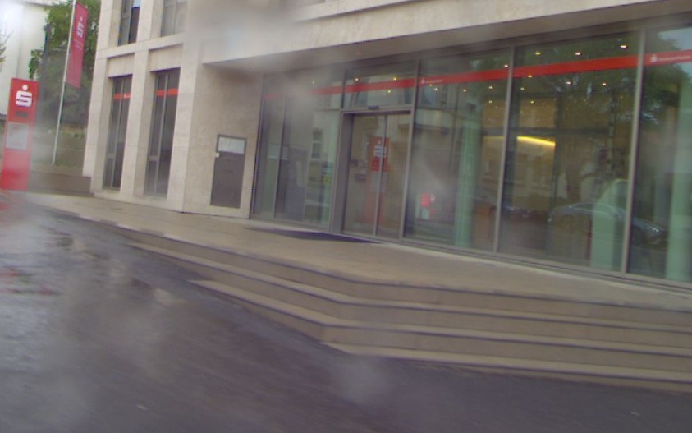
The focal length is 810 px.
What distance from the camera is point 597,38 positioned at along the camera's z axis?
510 inches

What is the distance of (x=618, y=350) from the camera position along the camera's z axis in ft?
24.3

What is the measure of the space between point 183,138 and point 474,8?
8.82m

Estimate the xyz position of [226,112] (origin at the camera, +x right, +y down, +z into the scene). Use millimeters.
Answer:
(-2901, -2403, 19293)

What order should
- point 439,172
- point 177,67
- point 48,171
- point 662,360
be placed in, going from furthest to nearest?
point 439,172, point 48,171, point 177,67, point 662,360

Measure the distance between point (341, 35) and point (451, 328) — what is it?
8960 millimetres

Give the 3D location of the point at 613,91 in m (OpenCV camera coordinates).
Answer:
(13.55, -6.26, 43.69)

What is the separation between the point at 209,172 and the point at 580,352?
517 inches

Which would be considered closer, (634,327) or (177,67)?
(634,327)

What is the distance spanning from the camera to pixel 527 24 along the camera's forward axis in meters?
12.4

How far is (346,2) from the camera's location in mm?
14911

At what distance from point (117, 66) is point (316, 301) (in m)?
17.4

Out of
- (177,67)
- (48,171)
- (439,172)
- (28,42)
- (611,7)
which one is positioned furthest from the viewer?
(28,42)

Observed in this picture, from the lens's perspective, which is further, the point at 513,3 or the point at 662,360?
the point at 513,3

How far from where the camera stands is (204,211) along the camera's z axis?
62.9 ft

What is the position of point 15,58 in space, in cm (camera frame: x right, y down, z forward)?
(-2635, -1201, 6105)

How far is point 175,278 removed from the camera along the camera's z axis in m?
8.42

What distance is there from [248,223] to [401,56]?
180 inches

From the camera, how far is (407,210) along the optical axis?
1509 cm

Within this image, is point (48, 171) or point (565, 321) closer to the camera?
point (565, 321)

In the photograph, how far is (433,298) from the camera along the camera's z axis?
7.62 meters

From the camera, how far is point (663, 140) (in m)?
46.2

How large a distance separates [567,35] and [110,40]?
1487 cm
